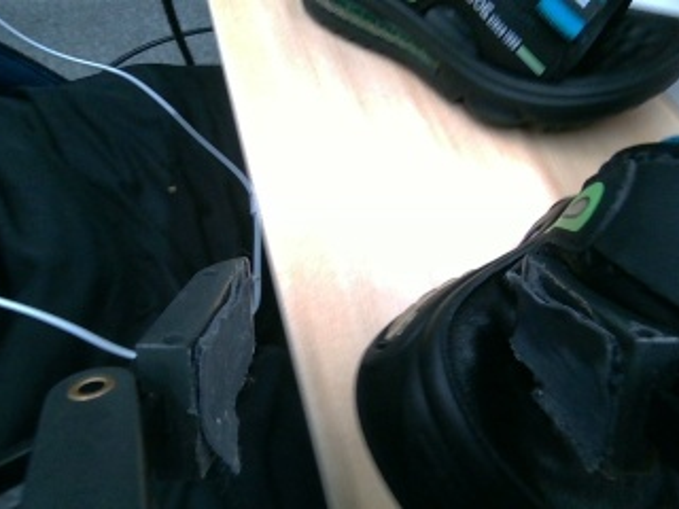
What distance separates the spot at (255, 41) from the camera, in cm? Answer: 23.9 centimeters
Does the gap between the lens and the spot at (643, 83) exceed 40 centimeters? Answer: no
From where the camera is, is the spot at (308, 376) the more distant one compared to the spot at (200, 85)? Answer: no
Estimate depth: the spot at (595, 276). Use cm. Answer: 8.4 centimeters
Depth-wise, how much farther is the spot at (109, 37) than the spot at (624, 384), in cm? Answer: 111.9 centimeters
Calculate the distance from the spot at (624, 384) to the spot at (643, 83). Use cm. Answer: 17.9 centimeters
